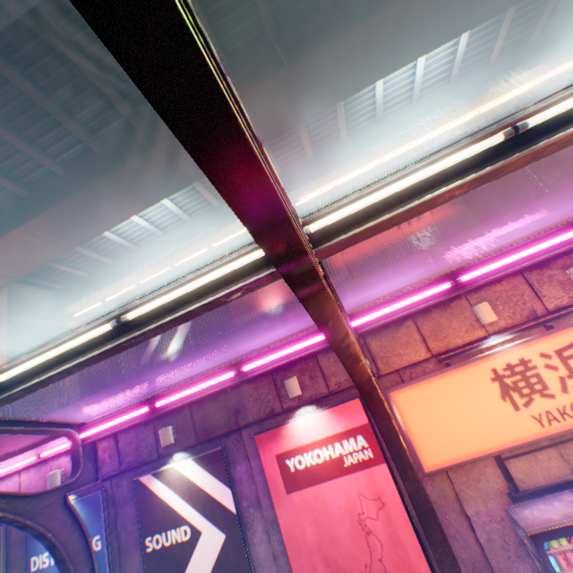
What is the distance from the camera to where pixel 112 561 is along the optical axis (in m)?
7.12

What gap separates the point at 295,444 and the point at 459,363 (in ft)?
12.9

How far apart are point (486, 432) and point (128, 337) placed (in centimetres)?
642

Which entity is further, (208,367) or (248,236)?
(248,236)

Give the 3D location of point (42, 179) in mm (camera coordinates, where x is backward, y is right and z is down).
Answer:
(-10859, -9247, -4055)

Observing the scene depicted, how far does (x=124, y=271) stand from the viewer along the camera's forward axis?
51.8 feet

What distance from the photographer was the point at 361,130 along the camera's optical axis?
1373cm

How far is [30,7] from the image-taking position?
700cm

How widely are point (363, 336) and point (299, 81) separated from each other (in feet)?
27.1

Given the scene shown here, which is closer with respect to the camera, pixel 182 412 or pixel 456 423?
pixel 456 423

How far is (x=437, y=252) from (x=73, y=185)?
12.1m

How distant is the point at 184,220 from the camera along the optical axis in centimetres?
1545

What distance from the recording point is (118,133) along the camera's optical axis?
10.2 meters

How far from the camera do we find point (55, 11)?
24.1ft

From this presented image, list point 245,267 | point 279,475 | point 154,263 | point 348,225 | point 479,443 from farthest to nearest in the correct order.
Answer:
point 154,263, point 279,475, point 479,443, point 245,267, point 348,225

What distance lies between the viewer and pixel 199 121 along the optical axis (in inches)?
49.4

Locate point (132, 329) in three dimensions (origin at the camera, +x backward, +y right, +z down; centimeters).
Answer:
(-383, -205, 57)

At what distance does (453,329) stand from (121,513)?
30.7 feet

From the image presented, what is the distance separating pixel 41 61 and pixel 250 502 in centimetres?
1285

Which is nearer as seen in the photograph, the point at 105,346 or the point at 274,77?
the point at 105,346

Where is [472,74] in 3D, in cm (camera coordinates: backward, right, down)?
(-1280, 830, -946)

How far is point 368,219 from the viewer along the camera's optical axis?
3270mm

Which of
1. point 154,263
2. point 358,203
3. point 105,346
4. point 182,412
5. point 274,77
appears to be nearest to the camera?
point 358,203
